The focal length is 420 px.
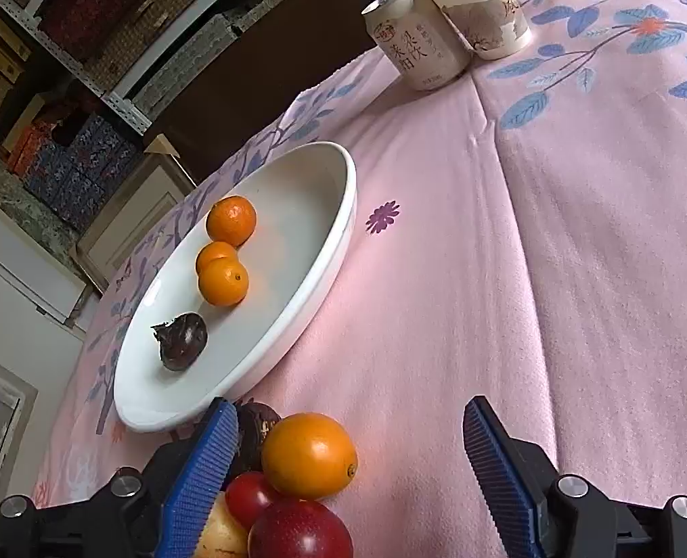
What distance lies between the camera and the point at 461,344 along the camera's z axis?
16.5 cm

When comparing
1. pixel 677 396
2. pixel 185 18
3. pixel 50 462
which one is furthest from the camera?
pixel 185 18

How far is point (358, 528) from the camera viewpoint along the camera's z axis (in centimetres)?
14.1

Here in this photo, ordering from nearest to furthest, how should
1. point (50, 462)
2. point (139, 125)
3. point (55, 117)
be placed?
point (50, 462), point (139, 125), point (55, 117)

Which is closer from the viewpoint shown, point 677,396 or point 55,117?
point 677,396

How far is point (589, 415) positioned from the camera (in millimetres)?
111

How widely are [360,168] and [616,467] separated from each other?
27.5 cm

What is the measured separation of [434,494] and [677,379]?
0.092 meters

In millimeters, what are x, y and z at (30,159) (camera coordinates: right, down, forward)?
(-1230, -486, 1255)

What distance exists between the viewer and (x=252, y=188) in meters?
0.382

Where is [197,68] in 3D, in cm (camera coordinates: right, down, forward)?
(-43.8, -63.7, 109.0)

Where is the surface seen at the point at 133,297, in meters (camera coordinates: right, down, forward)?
(-0.302, 0.025, 0.548)

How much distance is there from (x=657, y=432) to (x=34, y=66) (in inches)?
69.20

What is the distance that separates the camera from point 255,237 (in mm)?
353

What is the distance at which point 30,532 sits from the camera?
52mm

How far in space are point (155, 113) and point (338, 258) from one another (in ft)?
4.089

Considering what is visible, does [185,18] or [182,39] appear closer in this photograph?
[185,18]

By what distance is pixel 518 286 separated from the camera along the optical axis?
0.161 metres

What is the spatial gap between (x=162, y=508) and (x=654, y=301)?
15.5 centimetres

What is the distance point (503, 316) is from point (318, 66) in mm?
1078

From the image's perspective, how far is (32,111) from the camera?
1185 mm

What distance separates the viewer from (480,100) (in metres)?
0.268
